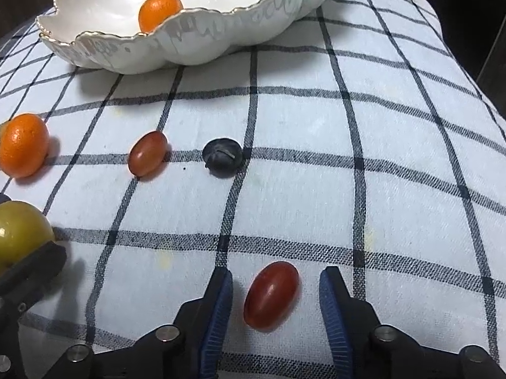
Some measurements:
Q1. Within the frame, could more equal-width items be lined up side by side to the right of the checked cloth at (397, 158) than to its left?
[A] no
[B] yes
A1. A

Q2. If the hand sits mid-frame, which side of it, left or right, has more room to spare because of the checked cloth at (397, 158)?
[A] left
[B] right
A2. A

